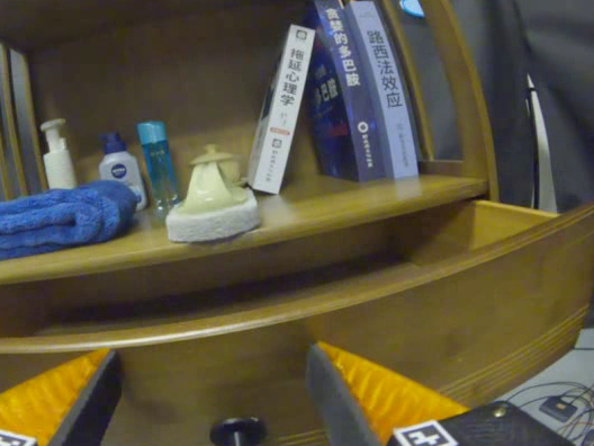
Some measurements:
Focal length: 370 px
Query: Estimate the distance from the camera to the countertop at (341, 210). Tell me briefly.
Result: Somewhere near 31.3 cm.
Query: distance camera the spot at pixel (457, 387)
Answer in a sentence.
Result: That's 18.7 cm.
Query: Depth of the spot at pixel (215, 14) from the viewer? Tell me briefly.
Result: Roughly 55.9 cm from the viewpoint.
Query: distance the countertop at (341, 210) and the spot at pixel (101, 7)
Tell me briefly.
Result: 51.0 cm or so.
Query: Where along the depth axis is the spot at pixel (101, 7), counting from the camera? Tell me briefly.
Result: Roughly 42.2 cm from the viewpoint.
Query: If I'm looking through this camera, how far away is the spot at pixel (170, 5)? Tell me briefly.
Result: 48.9 cm.
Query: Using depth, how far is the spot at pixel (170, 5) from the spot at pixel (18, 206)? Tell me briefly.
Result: Around 46.0 cm.
